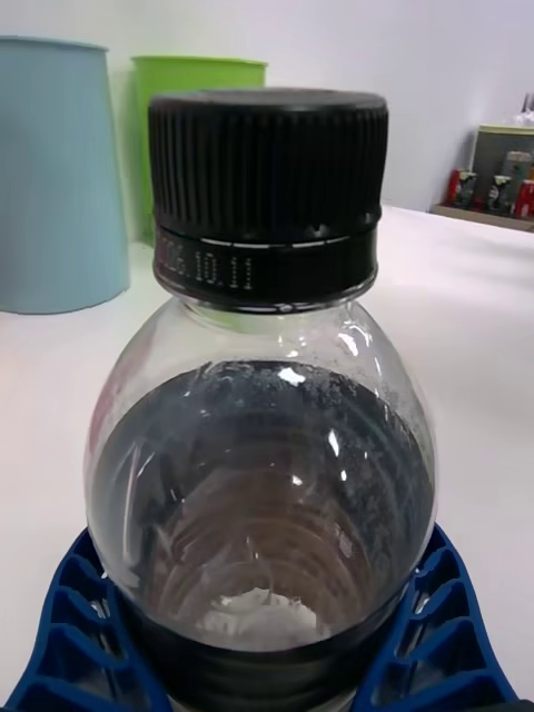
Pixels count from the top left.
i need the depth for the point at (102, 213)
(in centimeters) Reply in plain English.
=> From where the picture was taken, the point at (102, 213) is about 42 cm away.
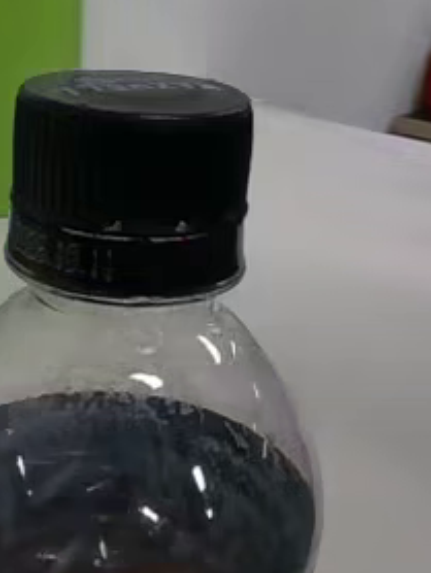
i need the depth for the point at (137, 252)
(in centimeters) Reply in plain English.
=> From where the picture was taken, the point at (137, 252) is about 10 cm away.
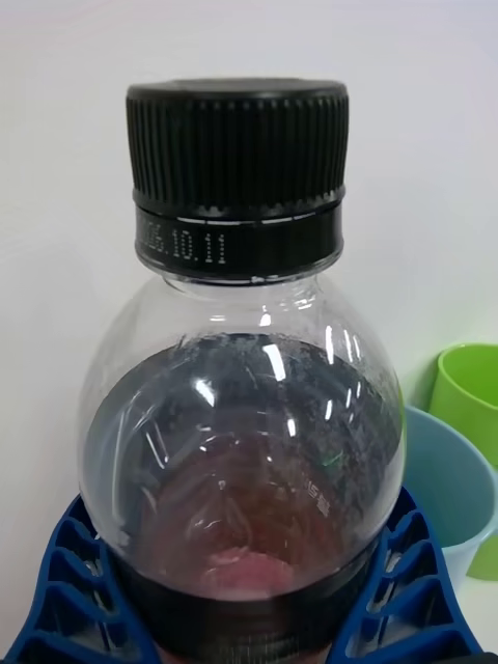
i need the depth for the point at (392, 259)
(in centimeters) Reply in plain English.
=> From where the picture was taken, the point at (392, 259) is about 35 cm away.
